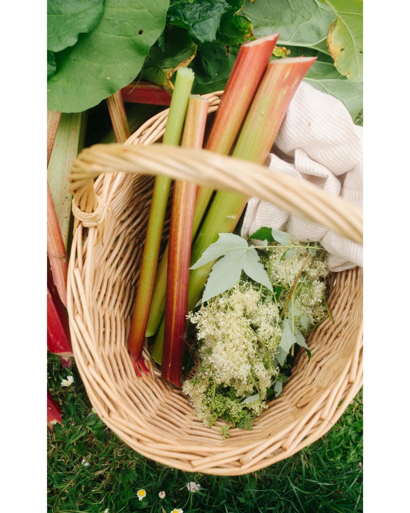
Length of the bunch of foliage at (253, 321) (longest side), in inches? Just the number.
9.2

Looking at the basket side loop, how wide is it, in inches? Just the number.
1.3

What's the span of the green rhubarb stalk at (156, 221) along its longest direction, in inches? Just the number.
14.3

